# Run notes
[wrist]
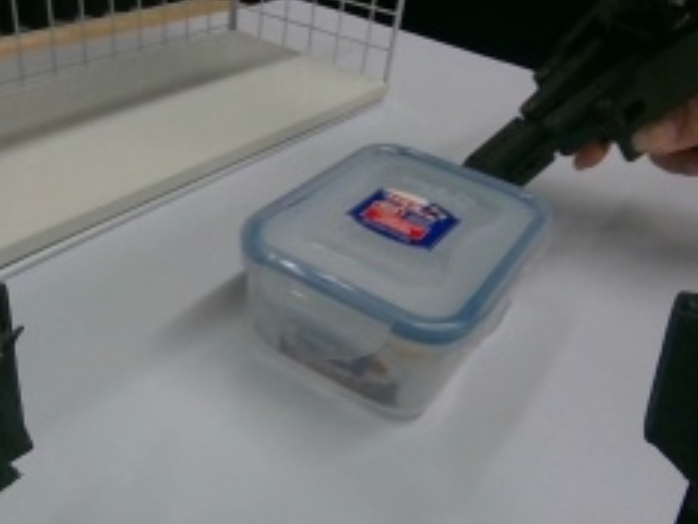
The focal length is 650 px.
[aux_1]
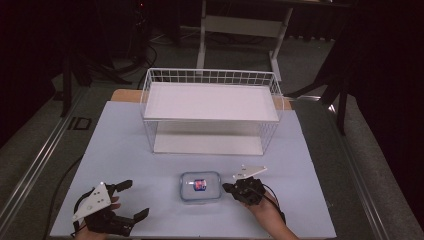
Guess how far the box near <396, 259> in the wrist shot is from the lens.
About 9.4 inches
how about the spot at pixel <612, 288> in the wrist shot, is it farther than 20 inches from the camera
No
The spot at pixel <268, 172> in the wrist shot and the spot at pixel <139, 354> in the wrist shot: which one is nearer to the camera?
The spot at pixel <139, 354> in the wrist shot
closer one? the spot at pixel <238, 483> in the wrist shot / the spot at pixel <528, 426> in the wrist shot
The spot at pixel <238, 483> in the wrist shot
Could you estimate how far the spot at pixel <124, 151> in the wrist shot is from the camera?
About 13.9 inches
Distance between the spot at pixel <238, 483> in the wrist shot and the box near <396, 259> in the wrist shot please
About 3.8 inches
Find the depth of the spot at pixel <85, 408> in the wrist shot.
About 8.6 inches
